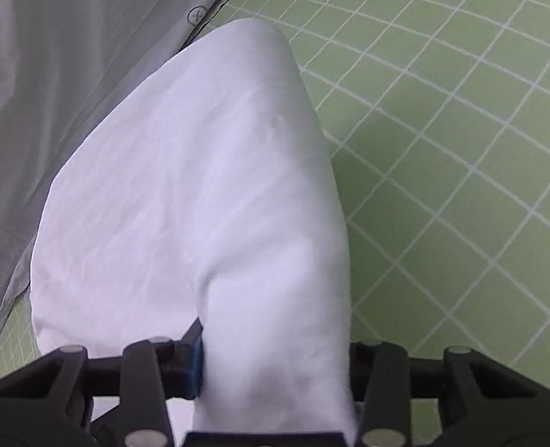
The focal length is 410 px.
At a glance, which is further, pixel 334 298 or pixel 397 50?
pixel 397 50

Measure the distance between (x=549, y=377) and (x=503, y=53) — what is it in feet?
0.68

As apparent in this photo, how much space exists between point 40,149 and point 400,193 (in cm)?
48.0

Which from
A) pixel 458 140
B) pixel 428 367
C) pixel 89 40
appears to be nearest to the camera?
pixel 428 367

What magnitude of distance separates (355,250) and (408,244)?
0.114ft

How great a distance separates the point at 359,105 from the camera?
0.954 ft

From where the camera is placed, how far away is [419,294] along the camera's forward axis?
21.7cm

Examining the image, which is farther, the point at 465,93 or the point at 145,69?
the point at 145,69

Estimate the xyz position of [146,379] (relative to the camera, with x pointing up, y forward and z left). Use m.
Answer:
(-0.031, 0.075, 0.026)

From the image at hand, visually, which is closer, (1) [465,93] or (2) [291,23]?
(1) [465,93]

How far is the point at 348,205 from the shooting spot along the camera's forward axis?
26.6cm

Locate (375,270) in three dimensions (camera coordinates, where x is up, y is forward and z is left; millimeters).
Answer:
(-28, 239, -60)

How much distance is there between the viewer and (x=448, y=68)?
25.5 cm

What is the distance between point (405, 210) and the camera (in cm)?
24.1

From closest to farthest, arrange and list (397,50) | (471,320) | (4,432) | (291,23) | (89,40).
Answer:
1. (4,432)
2. (471,320)
3. (397,50)
4. (291,23)
5. (89,40)

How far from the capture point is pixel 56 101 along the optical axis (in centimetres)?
46.8

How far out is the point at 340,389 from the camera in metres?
0.10

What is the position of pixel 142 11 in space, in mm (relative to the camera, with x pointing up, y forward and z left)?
(269, 448, 167)

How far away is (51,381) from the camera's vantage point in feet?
0.25

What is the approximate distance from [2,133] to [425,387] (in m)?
0.56

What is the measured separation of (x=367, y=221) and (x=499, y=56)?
15.1 centimetres

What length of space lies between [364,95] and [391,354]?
0.24 m

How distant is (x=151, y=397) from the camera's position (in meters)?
0.07
